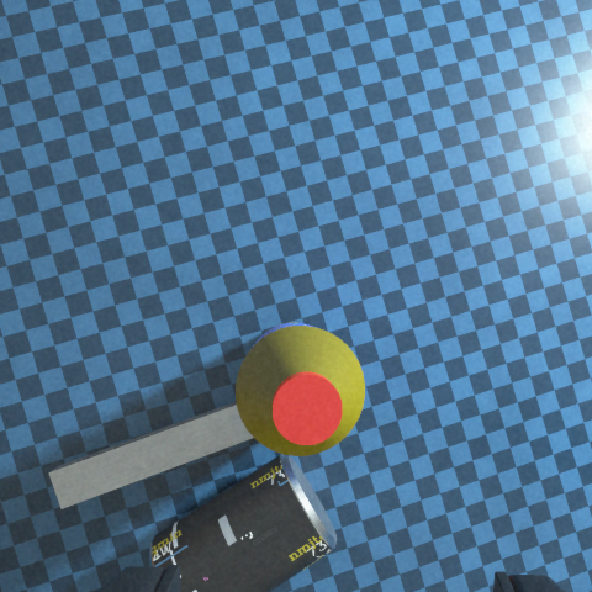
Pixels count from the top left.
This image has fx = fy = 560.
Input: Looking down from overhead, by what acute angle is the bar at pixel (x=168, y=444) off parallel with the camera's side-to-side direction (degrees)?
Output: 19
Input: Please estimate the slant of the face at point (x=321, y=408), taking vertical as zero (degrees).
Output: 90
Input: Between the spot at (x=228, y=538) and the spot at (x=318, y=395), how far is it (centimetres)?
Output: 17.7
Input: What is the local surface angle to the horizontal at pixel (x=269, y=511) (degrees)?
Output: 29
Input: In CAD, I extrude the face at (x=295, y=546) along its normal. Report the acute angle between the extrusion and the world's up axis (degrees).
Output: 17
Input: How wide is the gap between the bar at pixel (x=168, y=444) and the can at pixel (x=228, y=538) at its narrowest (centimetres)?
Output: 2.0
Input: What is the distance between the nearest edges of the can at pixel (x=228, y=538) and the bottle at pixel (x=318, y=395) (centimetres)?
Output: 2.6
